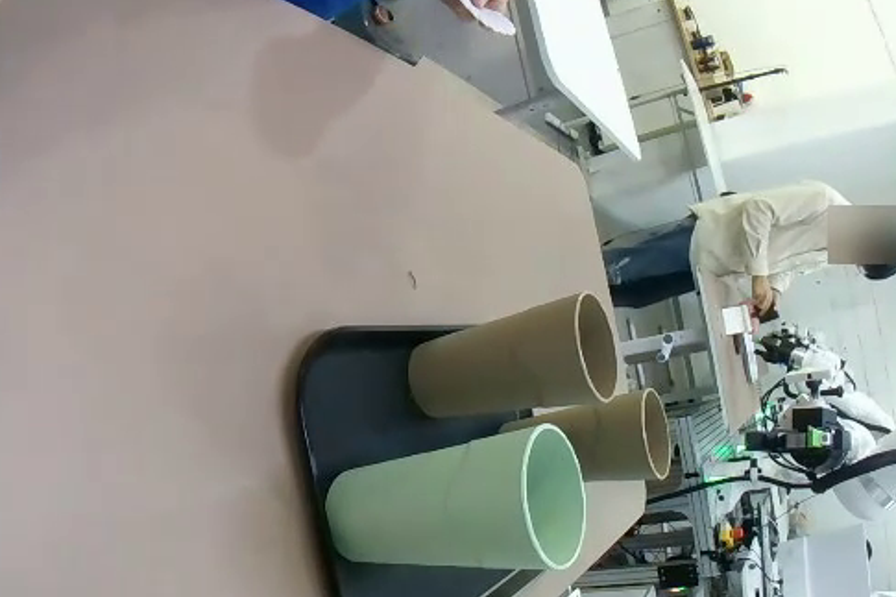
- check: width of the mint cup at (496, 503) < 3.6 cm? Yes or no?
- No.
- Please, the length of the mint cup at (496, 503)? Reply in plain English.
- It comes to about 17.0 cm.
